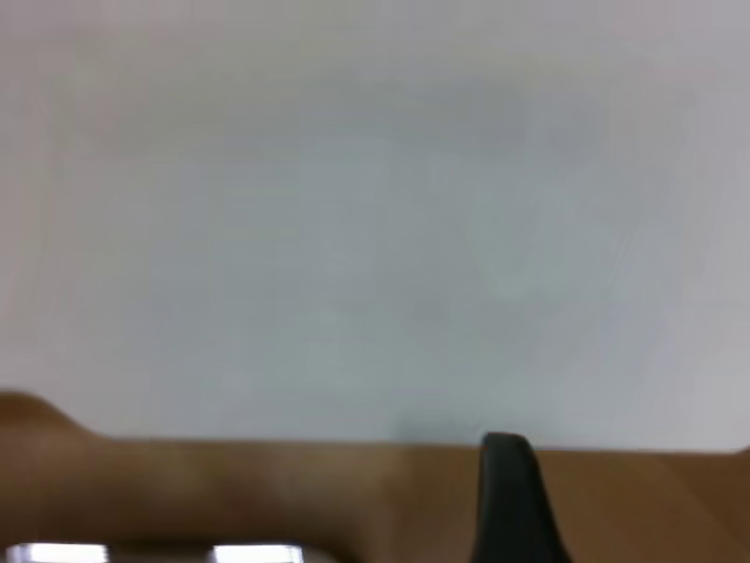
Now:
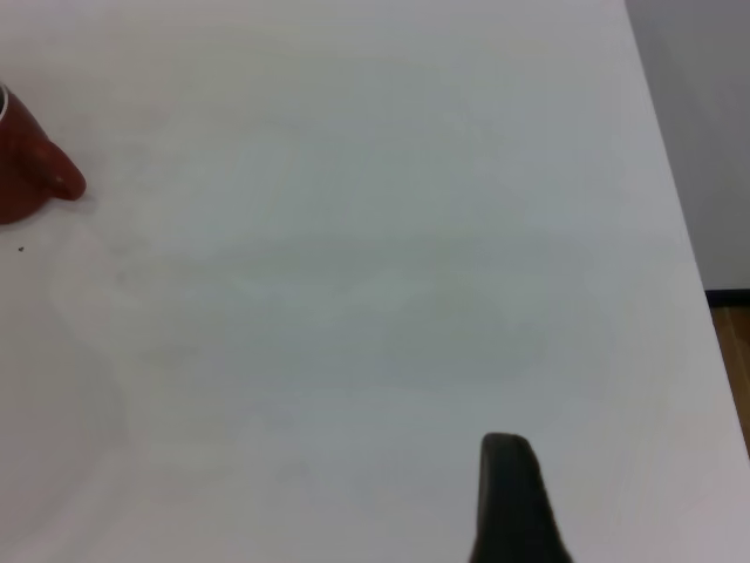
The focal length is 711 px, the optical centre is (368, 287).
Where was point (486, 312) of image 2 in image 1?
[526, 146]
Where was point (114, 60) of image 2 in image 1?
out of view
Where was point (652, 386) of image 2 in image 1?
[700, 243]
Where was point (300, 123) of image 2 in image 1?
out of view
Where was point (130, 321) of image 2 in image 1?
[110, 134]
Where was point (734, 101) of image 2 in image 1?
out of view
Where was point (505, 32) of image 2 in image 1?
out of view
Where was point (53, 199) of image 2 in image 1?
out of view
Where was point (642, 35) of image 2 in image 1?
out of view
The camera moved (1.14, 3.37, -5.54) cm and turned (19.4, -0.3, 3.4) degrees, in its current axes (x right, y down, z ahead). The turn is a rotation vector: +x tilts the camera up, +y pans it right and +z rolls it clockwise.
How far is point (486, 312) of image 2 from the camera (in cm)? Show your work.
Match in image 1: (526, 146)
Lens distortion: small
With the camera's turn undone = (526, 146) rotated by (-19.4, 0.3, -3.4) degrees = (527, 380)
Shift in y = 380 - 312 = 68 px
Pixels from centre = 380 - 287 = 93 px
Depth = (focal length * move down - pixels from centre * move ahead) / shift = (711 * 3.37 - 93 * (-5.54)) / 68 = (2396.07 - (-515.22)) / 68 = 2911.29 / 68 = 42.8 cm
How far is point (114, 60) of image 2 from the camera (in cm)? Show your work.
Match in image 1: out of view, so can't triangulate
Estimated depth: about 50.7 cm
